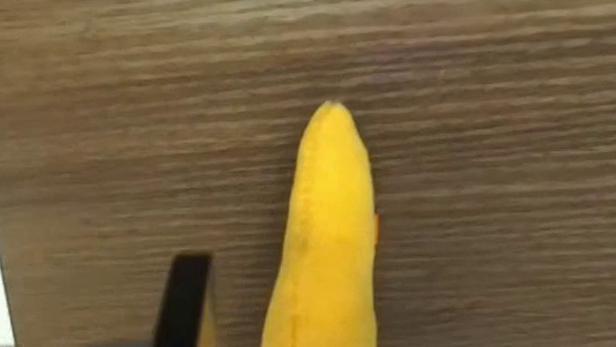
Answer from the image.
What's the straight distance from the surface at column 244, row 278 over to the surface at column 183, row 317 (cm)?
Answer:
14.0
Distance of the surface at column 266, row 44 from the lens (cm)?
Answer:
25.6
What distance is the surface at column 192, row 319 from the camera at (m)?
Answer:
0.130
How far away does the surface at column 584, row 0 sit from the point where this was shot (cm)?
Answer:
24.6
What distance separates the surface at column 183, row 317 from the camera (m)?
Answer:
0.132
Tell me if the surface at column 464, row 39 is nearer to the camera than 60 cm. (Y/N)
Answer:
Y
